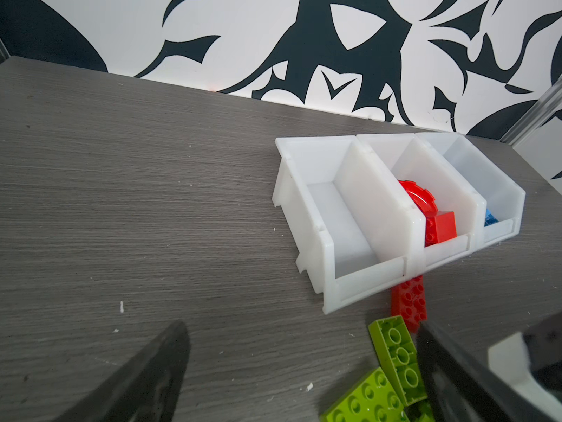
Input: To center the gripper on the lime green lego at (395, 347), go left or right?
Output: right
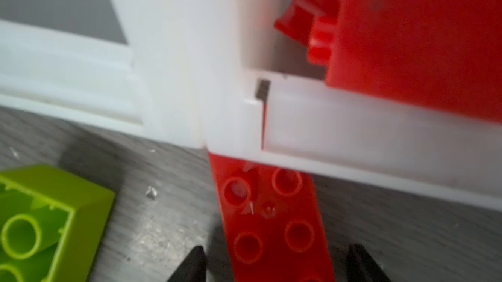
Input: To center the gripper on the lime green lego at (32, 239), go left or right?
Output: left
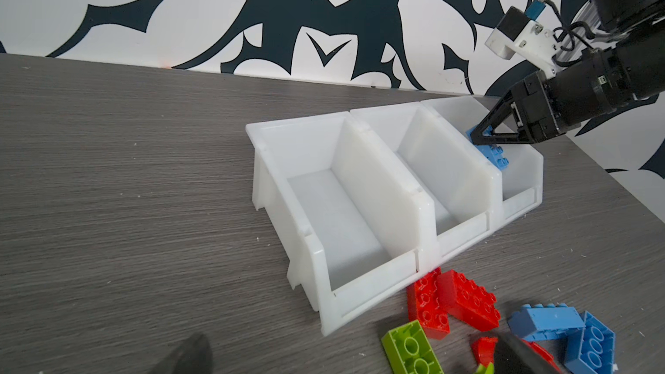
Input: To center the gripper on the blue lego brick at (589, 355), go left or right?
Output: right
